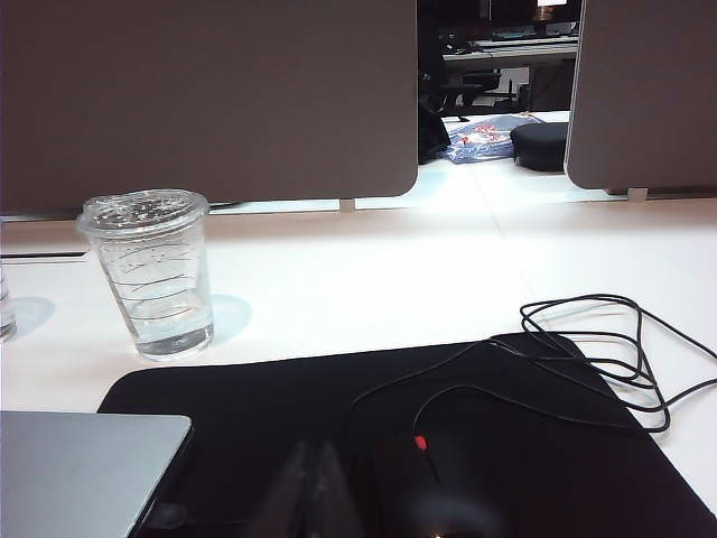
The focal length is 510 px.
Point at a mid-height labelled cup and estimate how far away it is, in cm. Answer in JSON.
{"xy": [151, 275], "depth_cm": 38.2}
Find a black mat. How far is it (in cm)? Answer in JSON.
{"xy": [515, 450], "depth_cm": 31.0}
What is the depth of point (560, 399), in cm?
34.8
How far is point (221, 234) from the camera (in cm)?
67.7
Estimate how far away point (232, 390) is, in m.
0.376
